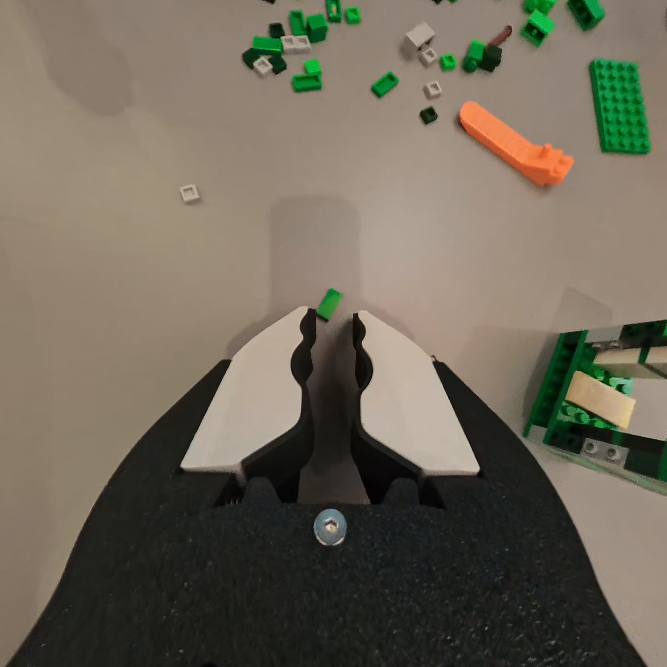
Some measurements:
[request] Camera-to-spot at (x=99, y=104) range? Answer in a sentence.
[reply] I'd say 14.8 cm.
[request] In terms of distance to the camera, which is greater: the spot at (x=403, y=56) or the spot at (x=432, y=505)? Answer in a sentence.
[reply] The spot at (x=403, y=56) is further away.
[request] how far the spot at (x=560, y=39) from the spot at (x=552, y=288)
Tell me briefly.
[reply] ~17.3 cm
[request] How far is the spot at (x=99, y=104) from the spot at (x=432, y=505)? Tell me briefly.
[reply] About 23.2 cm.
[request] What is the distance between the camera and the spot at (x=552, y=288)? Tell me briefly.
[reply] Maybe 16.5 cm.
[request] Judge whether the spot at (x=285, y=463) lies more than 4 cm away from the camera. Answer yes or no.
[reply] Yes
